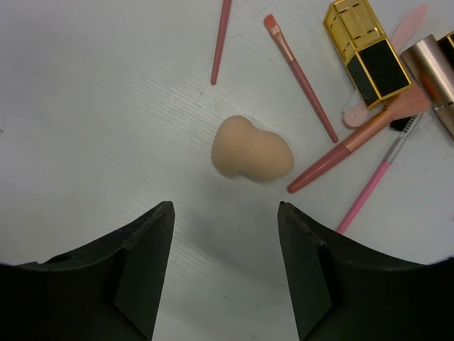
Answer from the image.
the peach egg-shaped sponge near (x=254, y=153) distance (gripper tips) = 42 millimetres.
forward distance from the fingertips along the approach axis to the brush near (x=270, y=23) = 131 millimetres.
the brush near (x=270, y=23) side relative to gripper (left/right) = Right.
